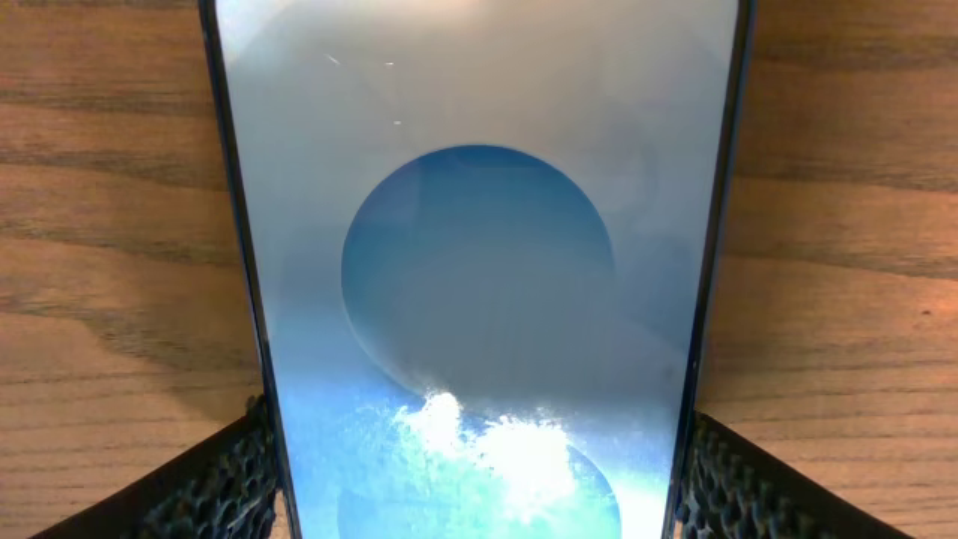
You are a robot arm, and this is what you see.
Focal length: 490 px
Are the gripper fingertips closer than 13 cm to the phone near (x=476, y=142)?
yes

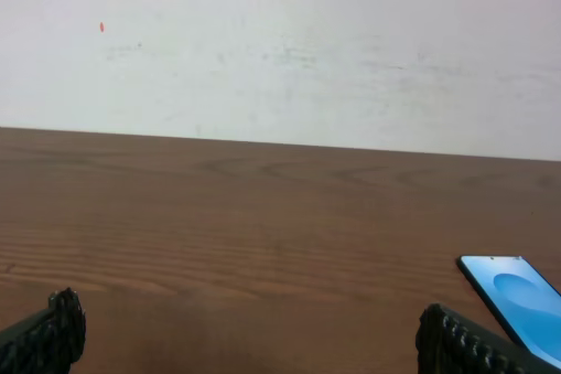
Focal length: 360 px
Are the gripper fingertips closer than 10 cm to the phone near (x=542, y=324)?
no

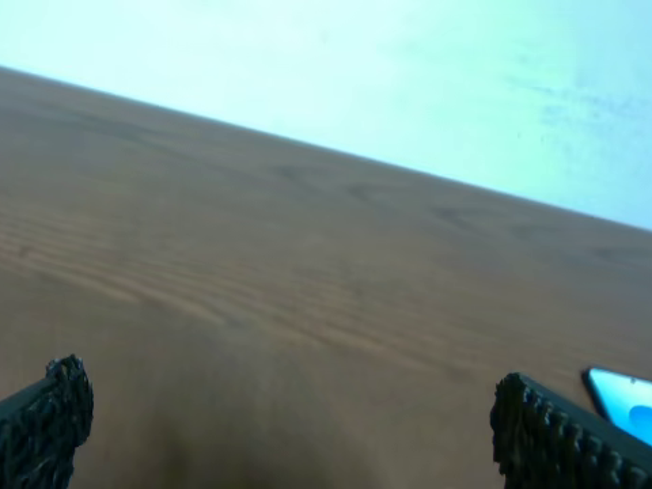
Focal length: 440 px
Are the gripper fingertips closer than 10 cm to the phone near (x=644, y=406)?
no

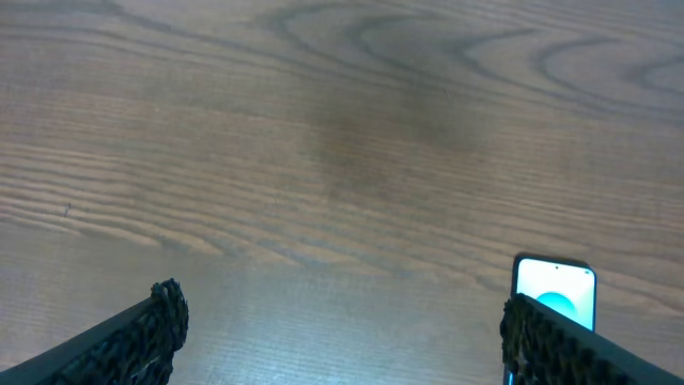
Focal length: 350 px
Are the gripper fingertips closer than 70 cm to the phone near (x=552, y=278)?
yes

